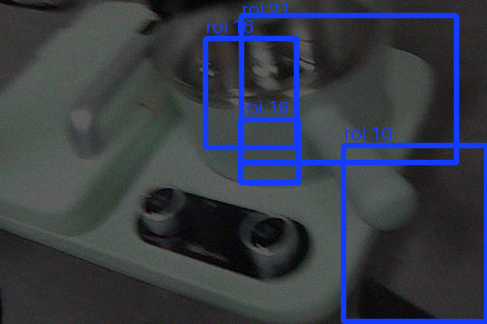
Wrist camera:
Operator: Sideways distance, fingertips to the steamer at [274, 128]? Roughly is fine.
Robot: 6 centimeters to the right, approximately.
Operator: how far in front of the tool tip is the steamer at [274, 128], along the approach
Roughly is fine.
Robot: Estimated 26 centimeters.
